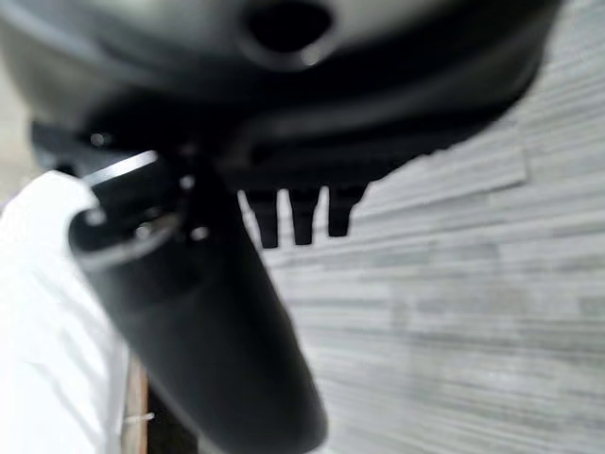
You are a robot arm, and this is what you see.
### From the surface at (149, 245), how far is the surface at (27, 301)? Measure in inches. Roughly is fine.
36 inches

### What depth does the camera see the surface at (27, 301) at? Measure in inches. Roughly is fine.
27 inches

### How far is the surface at (35, 106) from me, looking through this camera? Measure in inches. Roughly is fine.
2 inches

### Estimate the true distance between the surface at (531, 423) and the surface at (68, 54). Measure in inches. Roughly is fine.
29 inches

### depth from camera for the surface at (531, 423)
Measure in inches. Roughly is fine.
20 inches

